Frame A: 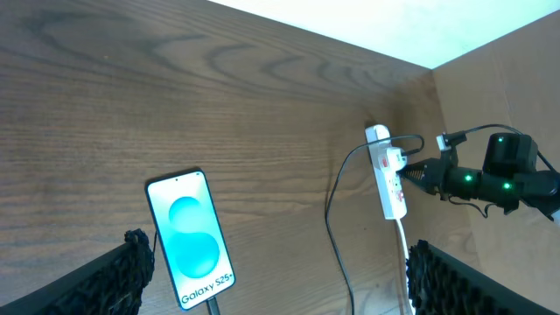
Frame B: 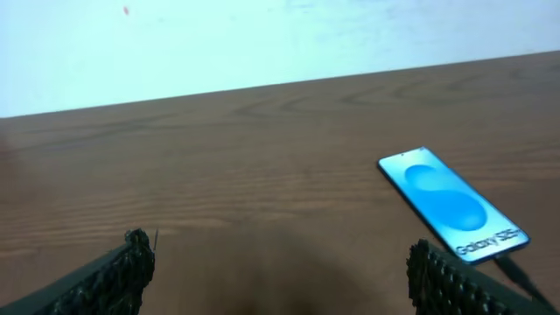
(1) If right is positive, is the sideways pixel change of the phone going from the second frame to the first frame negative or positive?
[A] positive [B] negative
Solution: [B]
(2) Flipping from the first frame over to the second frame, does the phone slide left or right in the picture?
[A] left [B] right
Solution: [B]
